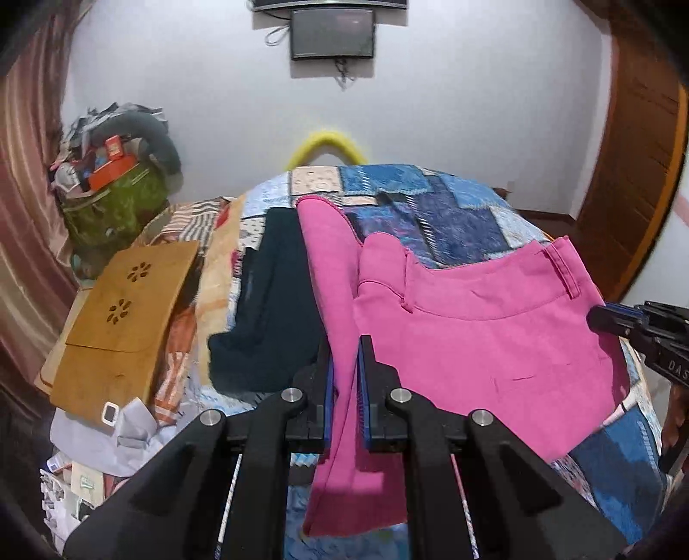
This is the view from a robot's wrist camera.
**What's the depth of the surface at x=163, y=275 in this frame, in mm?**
534 mm

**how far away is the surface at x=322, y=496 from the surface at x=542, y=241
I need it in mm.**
666 mm

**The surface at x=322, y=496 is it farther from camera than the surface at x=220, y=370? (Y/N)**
N

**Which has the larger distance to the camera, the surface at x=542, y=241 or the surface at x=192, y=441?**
the surface at x=542, y=241

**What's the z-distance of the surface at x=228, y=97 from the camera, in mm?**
1045 mm

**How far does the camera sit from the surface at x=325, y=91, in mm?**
1106 mm

